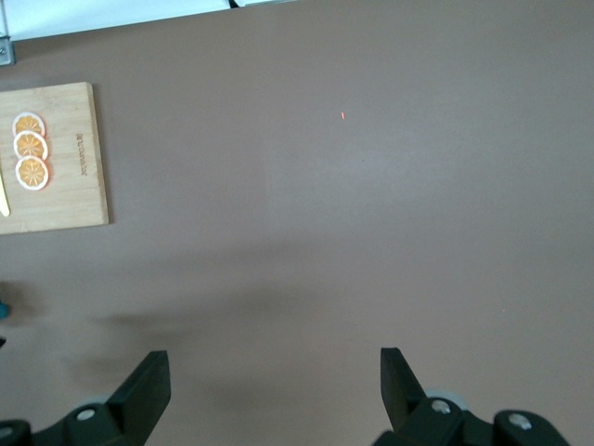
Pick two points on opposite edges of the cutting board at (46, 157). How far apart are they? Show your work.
True span ≈ 23.5 cm
Edge pixels: (40, 87), (54, 229)
Span in the image = sqrt((54 - 40)^2 + (229 - 87)^2) = 143 px
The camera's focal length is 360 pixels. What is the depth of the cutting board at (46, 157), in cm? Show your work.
Distance from the camera = focal length * true span / span in the image = 360 * 23.5 / 143 = 59.2 cm
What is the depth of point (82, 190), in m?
0.598
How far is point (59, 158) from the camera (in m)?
0.594
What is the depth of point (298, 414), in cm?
61.8
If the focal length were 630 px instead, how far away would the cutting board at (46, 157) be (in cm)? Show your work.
Distance from the camera = focal length * true span / span in the image = 630 * 23.5 / 143 = 103.5 cm
